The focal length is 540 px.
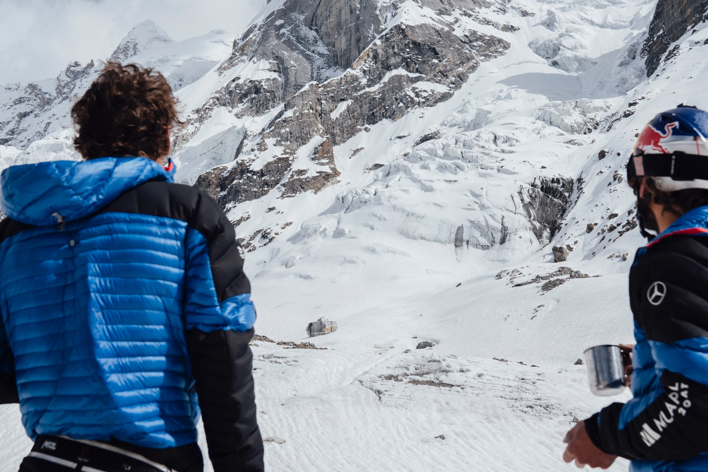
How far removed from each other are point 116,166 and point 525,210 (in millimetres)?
45708

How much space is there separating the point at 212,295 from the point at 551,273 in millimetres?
26812

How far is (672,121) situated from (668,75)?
5429cm

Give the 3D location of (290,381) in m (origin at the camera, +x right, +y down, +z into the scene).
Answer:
(-1.47, 3.42, 13.50)

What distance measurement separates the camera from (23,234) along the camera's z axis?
202 cm

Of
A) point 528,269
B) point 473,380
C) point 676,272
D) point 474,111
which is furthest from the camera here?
point 474,111

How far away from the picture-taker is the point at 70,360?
6.32 feet

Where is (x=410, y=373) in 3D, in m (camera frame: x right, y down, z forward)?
(1.45, 3.35, 13.69)

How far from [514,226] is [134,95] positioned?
1752 inches

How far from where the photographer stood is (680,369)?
1.63 m

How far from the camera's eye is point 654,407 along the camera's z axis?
5.63ft

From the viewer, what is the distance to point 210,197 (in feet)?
6.73

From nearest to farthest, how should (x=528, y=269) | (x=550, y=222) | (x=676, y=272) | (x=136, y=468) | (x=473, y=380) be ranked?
(x=676, y=272)
(x=136, y=468)
(x=473, y=380)
(x=528, y=269)
(x=550, y=222)

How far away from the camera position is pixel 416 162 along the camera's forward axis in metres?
55.6

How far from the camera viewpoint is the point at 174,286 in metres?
1.97

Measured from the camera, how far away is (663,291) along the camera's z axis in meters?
1.66

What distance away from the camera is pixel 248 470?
6.63 ft

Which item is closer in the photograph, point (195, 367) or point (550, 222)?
point (195, 367)

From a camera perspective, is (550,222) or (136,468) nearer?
(136,468)

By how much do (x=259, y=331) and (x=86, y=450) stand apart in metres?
29.0

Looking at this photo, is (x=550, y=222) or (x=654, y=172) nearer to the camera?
(x=654, y=172)

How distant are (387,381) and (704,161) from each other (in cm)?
1177

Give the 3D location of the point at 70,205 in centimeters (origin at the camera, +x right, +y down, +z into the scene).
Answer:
(-93, -11, 187)
